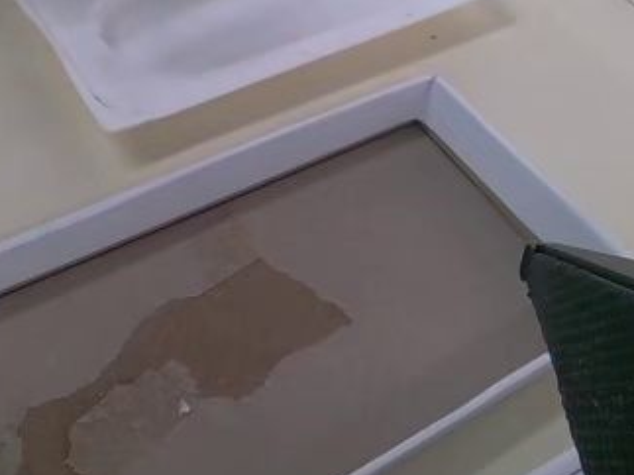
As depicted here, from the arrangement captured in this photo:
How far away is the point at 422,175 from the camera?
0.253 m

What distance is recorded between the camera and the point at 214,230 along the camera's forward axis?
0.745ft

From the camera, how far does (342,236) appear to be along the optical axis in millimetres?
234

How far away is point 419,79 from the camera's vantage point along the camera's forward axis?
10.28 inches

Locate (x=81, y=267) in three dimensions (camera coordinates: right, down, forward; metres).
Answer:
(-0.066, 0.009, 0.213)

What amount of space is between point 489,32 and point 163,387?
0.621 ft

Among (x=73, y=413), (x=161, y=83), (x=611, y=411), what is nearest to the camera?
(x=611, y=411)

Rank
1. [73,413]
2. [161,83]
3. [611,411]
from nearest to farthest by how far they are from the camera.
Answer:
[611,411] < [73,413] < [161,83]

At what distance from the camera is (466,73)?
0.288 meters

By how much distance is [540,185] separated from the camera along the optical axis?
0.807 feet

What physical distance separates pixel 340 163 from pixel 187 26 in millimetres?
81

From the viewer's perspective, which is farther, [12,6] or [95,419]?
[12,6]

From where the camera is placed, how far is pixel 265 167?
0.241m

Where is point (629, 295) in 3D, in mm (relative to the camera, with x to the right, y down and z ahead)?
(31, 6, 84)

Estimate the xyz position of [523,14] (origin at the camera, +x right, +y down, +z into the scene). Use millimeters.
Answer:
(79, -87, 315)

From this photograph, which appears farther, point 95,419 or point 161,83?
point 161,83

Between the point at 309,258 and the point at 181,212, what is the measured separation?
4.0 centimetres

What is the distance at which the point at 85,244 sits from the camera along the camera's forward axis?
0.212 metres

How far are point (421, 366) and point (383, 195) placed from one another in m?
0.058

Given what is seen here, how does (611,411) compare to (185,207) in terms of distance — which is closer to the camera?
(611,411)

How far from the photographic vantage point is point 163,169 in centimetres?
23.9

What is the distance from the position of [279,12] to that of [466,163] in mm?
92

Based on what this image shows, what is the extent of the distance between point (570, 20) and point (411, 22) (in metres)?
0.065
